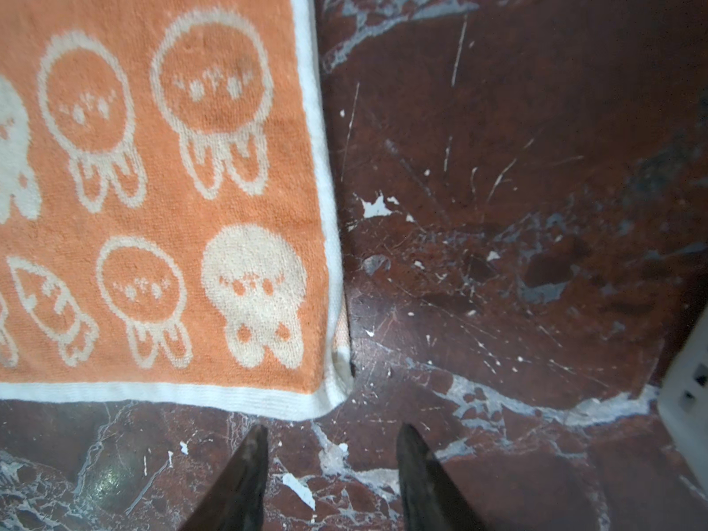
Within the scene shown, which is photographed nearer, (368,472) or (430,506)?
(430,506)

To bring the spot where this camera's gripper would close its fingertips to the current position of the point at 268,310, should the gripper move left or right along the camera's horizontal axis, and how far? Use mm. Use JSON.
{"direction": "left", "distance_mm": 32}

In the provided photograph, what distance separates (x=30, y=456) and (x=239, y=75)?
278mm

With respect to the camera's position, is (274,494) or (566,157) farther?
(274,494)

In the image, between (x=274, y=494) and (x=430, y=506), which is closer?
(x=430, y=506)

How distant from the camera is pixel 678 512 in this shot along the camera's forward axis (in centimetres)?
15.2

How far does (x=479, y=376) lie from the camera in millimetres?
143

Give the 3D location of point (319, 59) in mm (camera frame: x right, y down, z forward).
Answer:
(-14, -74, 115)

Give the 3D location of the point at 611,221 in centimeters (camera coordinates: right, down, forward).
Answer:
(9.6, -1.5, 12.1)

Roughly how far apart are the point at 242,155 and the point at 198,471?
0.18 metres

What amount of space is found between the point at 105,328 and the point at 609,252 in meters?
0.24

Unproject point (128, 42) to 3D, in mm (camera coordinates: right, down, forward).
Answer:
(-92, -85, 115)

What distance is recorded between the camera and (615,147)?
11.5cm

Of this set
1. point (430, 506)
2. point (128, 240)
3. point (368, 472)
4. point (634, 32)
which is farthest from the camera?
point (368, 472)

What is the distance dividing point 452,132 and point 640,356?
0.12m

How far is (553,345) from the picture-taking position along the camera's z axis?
13.6cm

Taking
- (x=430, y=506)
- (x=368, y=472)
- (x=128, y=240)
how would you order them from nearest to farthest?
(x=430, y=506), (x=128, y=240), (x=368, y=472)

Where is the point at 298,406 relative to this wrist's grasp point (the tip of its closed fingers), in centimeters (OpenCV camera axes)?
(-1.9, 1.6, 5.4)

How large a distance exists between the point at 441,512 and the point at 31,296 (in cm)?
21.7

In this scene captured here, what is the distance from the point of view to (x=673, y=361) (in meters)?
0.13

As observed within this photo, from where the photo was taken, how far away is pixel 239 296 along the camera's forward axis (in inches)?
5.46

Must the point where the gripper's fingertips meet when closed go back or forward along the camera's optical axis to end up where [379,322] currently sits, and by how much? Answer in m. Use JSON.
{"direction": "forward", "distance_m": 0.047}

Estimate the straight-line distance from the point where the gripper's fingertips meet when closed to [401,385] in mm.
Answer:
63

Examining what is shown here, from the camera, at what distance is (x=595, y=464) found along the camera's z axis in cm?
14.9

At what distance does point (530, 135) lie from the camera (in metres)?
0.12

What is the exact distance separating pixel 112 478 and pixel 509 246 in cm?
27.2

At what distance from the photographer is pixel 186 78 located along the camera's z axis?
0.382 feet
